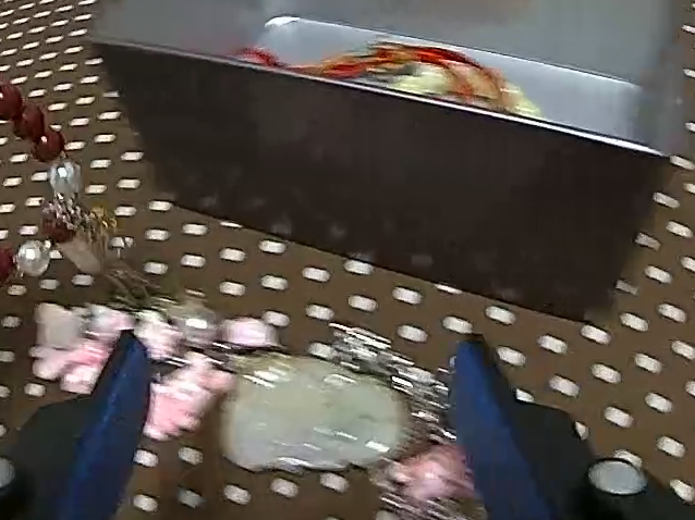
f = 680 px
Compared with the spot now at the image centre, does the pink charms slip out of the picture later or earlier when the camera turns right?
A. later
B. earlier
B
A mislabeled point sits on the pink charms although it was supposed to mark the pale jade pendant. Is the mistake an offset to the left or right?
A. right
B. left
B
